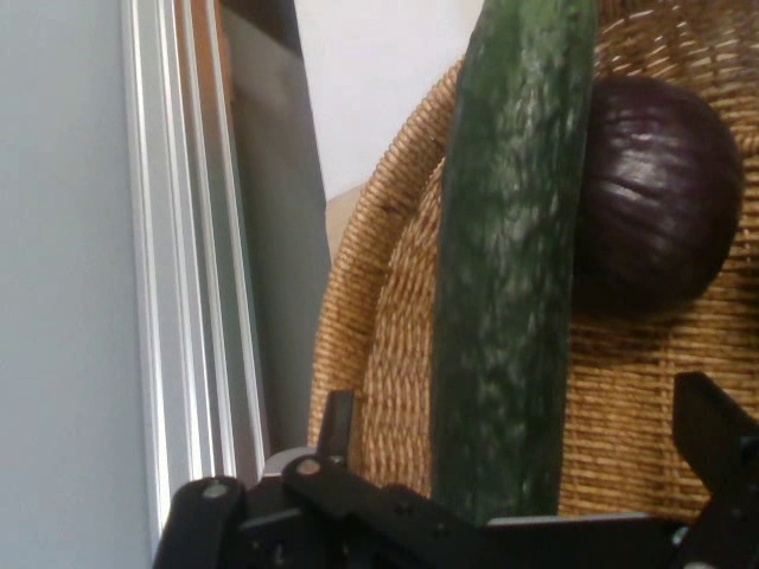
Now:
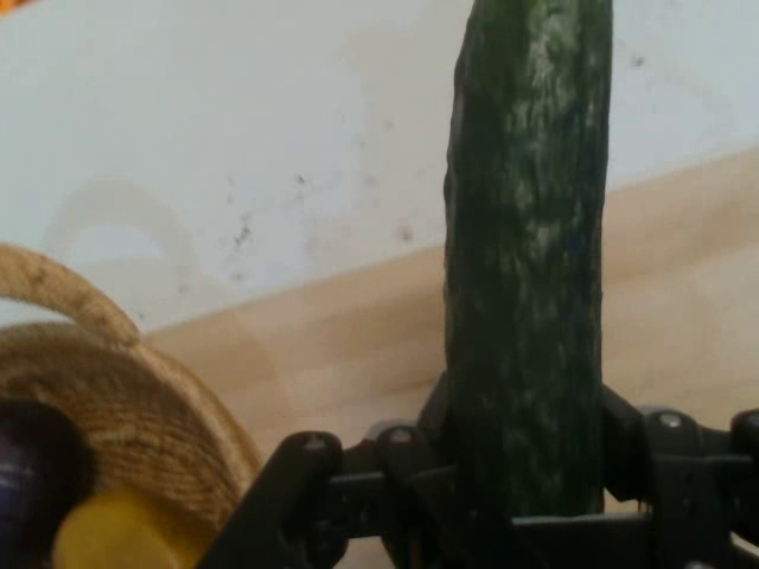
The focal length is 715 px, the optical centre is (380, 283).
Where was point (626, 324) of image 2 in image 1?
out of view
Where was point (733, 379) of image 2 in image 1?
out of view
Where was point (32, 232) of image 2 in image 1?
out of view
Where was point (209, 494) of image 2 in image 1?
out of view
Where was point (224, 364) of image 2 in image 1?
out of view
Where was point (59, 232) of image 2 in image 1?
out of view
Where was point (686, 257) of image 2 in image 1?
out of view
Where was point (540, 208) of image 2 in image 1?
moved
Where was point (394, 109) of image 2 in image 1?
out of view
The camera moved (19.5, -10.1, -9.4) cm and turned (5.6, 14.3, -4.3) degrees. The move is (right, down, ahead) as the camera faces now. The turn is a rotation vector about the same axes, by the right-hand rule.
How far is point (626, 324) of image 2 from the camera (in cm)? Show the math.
Match in image 1: out of view, so can't triangulate
Depth by eye ≈ 32.6 cm
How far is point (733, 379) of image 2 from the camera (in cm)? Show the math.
Match in image 1: out of view, so can't triangulate
Depth by eye ≈ 30.9 cm
